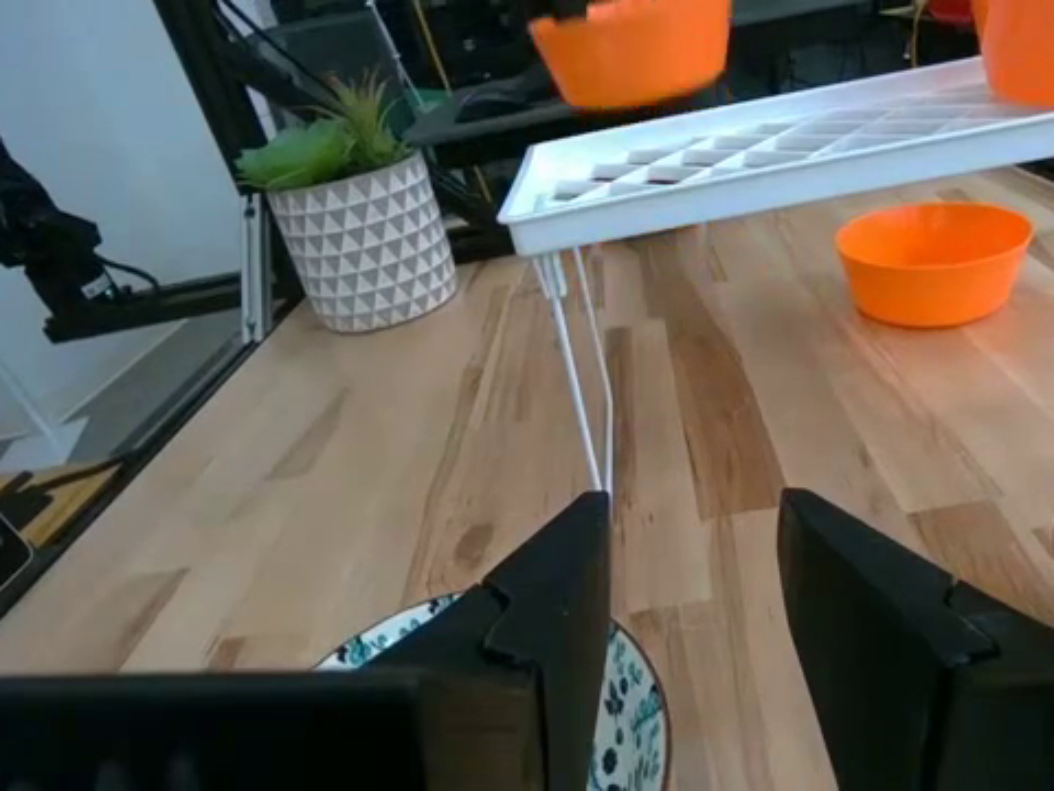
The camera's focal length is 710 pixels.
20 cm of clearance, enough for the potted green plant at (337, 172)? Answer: yes
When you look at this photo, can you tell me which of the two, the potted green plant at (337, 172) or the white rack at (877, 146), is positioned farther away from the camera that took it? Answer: the potted green plant
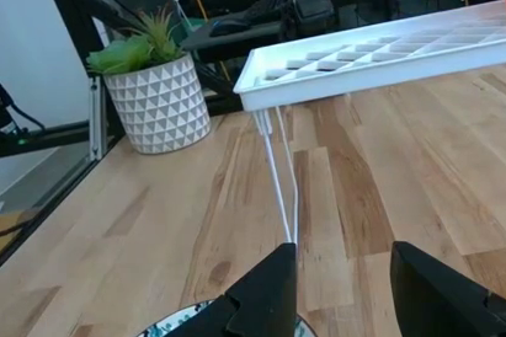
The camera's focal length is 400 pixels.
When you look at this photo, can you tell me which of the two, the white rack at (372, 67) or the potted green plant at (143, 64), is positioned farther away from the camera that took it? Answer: the potted green plant
